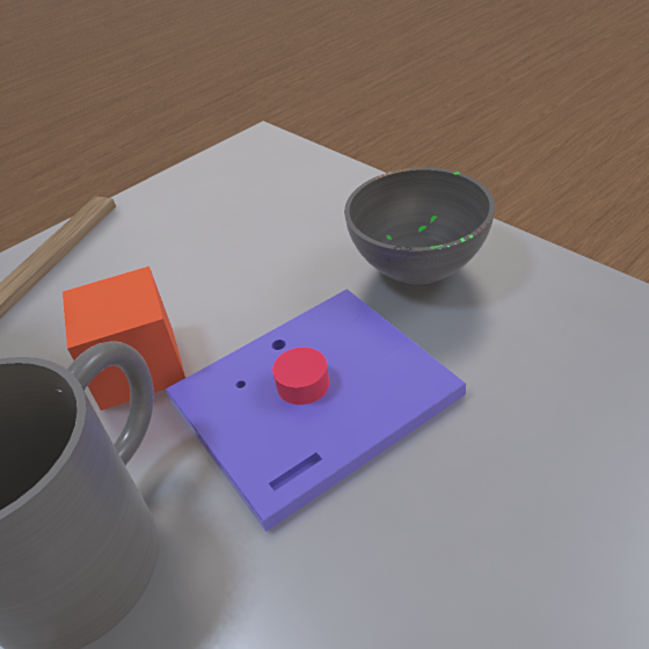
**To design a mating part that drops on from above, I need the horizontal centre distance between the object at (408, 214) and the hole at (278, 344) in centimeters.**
10.3

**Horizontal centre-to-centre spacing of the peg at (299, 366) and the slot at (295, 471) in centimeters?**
5.0

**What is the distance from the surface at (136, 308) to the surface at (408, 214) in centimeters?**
17.5

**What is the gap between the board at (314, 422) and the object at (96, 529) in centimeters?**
2.1

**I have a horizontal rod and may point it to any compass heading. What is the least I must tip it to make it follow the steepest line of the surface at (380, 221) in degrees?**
58

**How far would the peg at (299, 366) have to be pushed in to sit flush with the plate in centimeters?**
1.3

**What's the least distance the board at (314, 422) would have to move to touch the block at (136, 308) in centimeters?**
0.5

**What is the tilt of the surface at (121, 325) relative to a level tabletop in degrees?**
1

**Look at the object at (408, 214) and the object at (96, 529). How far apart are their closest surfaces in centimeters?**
13.0

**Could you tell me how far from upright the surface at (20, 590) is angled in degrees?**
0

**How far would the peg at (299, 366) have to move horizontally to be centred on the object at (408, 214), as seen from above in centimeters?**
11.6

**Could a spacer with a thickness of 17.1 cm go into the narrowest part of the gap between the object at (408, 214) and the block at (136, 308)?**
No

